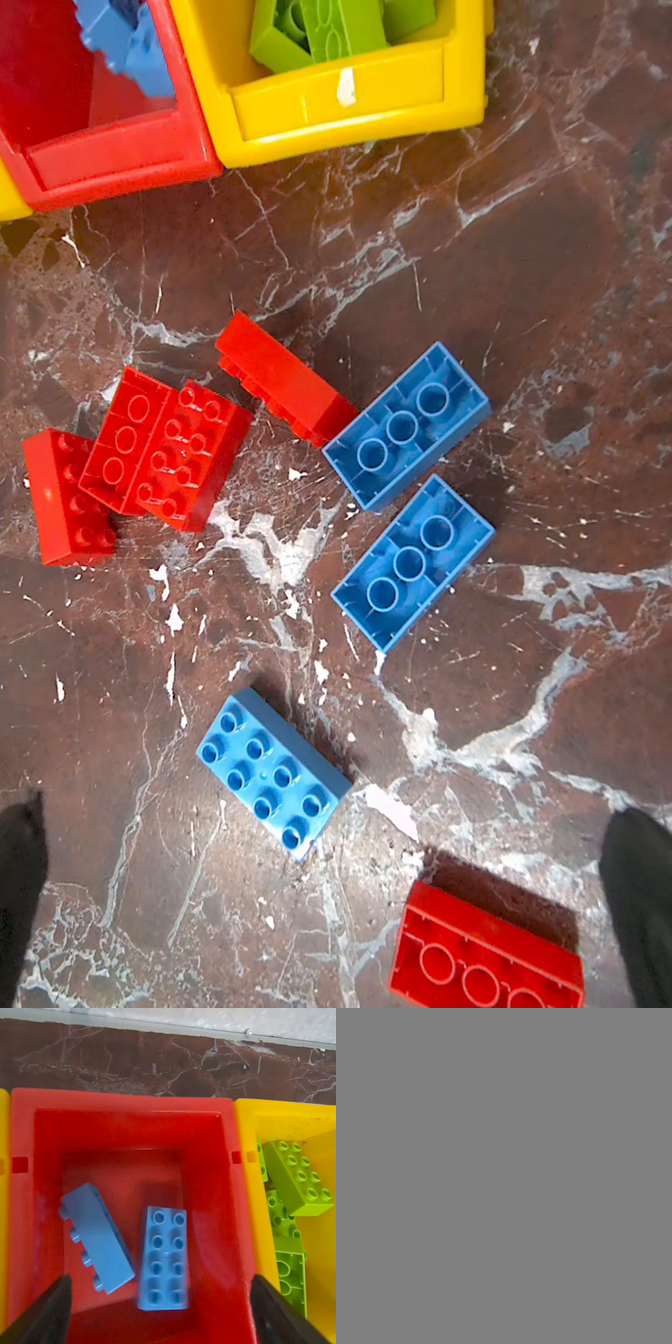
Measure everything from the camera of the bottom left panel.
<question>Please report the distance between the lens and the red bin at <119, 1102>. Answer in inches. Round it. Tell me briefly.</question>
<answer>Roughly 5 inches.</answer>
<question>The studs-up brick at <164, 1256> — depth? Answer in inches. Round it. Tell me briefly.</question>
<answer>Roughly 6 inches from the viewpoint.</answer>
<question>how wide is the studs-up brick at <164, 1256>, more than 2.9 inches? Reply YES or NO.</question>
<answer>NO</answer>
